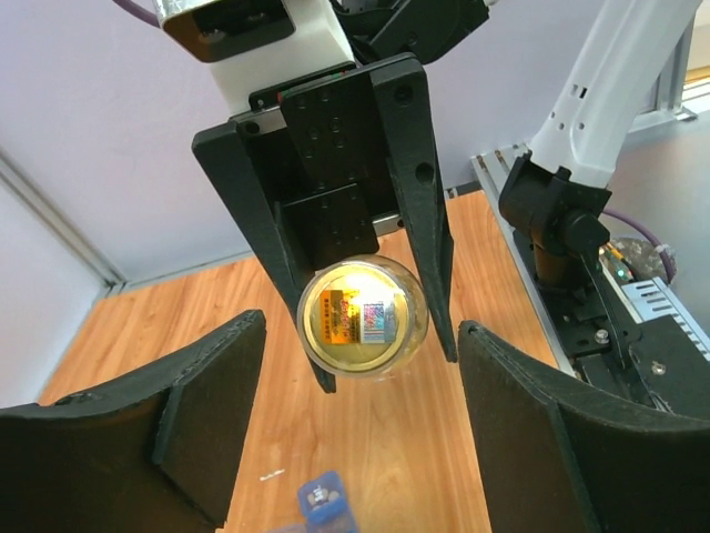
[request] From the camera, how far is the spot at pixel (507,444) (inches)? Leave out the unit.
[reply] 3.7
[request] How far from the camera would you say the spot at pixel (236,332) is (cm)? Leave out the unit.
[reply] 11.9
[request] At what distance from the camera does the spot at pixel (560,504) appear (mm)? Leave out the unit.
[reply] 70
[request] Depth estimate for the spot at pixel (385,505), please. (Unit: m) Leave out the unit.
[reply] 0.371
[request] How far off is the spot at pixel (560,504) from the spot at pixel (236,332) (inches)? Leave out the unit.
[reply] 3.4
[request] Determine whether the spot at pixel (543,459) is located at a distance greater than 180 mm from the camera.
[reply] Nope.
